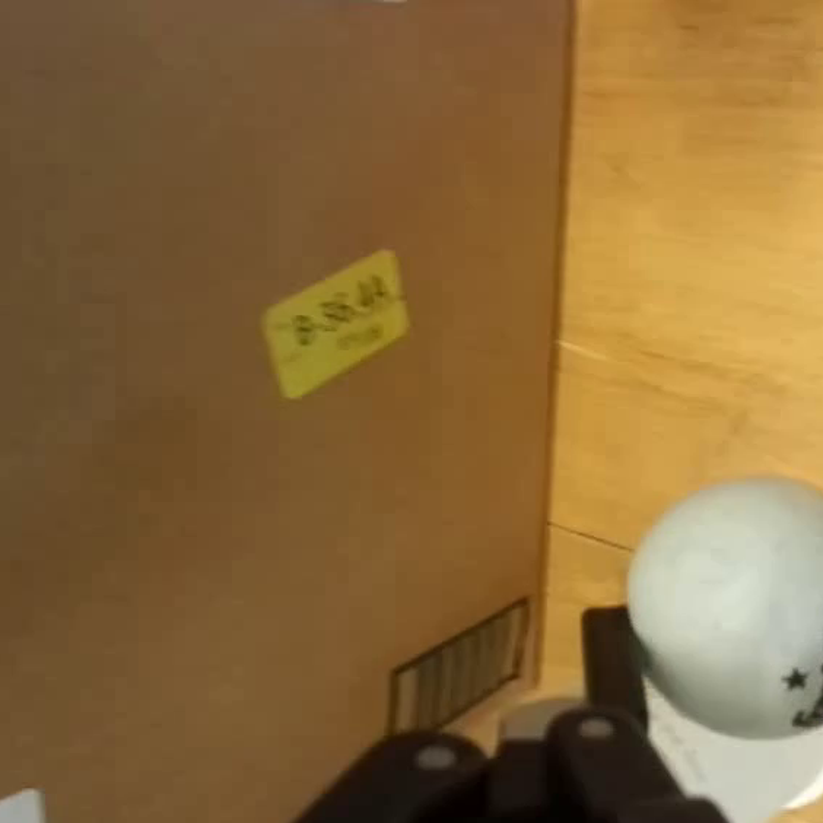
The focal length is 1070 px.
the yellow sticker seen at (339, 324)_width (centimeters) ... 2.5
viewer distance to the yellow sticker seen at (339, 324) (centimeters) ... 28.7
